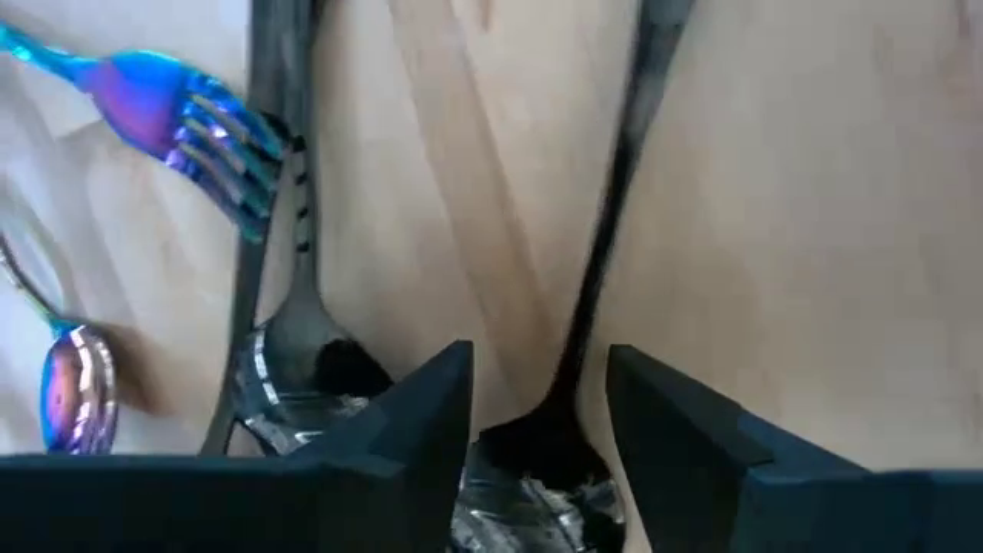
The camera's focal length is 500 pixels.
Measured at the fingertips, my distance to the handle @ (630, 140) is 5.2 centimetres.
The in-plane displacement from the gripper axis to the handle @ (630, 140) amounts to 1.9 centimetres to the right and 4.7 centimetres up.
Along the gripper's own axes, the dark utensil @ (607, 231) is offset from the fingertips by 1.5 centimetres to the right, 2.8 centimetres up and 1.2 centimetres forward.
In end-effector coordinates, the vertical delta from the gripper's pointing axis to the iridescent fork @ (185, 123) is 5.0 centimetres up.
